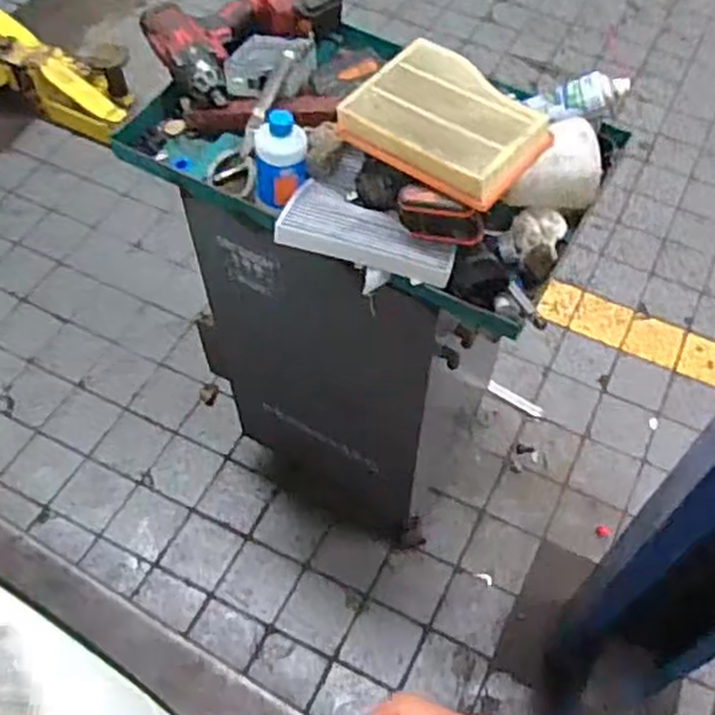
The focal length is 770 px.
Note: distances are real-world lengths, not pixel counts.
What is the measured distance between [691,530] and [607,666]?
497mm

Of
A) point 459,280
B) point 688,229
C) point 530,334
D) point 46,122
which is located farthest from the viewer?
point 46,122

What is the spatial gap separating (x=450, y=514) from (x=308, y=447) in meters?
0.379

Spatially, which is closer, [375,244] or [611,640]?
[375,244]

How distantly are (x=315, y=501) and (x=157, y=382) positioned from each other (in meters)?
0.543

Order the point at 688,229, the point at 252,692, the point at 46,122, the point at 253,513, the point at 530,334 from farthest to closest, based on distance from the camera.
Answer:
the point at 46,122, the point at 688,229, the point at 530,334, the point at 253,513, the point at 252,692

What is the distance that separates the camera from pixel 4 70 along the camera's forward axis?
2470mm

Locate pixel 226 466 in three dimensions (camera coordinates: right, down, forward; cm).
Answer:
(-31.2, 26.3, 184.8)

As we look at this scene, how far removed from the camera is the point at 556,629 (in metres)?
1.662

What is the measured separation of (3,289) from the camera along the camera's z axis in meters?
2.192

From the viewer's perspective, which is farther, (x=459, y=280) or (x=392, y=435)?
(x=392, y=435)

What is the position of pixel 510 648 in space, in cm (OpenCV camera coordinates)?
(33.5, 63.6, 163.3)

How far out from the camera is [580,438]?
1919 millimetres

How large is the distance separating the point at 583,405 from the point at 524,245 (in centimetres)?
100.3

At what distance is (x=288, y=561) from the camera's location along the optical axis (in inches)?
67.88

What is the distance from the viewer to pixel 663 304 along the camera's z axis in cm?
213.8

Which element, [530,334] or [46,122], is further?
[46,122]

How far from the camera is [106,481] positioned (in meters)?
1.849

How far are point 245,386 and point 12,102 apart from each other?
1502mm

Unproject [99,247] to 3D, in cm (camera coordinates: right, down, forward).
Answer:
(-72.6, -31.0, 222.8)

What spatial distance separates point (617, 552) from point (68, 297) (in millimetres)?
1619

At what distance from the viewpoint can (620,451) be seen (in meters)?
1.890

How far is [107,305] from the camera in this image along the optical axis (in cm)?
217.4
